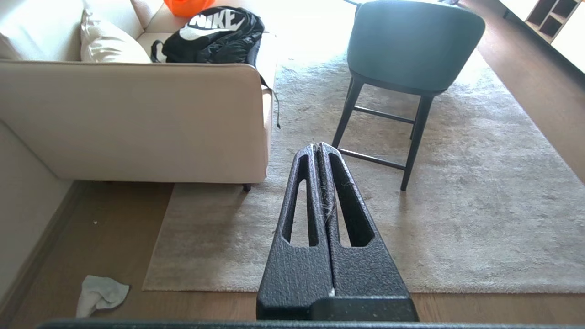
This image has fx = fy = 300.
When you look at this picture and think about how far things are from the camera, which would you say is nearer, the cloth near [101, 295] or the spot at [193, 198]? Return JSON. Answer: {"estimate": "cloth near [101, 295]"}
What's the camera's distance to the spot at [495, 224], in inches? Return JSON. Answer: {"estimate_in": 50.7}
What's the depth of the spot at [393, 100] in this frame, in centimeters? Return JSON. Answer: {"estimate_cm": 181.4}
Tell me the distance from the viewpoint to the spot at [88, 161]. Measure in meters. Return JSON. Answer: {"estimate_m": 1.102}
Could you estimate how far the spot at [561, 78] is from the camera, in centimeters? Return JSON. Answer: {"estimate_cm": 205.5}
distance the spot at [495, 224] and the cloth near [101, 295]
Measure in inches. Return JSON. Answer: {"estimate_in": 62.7}
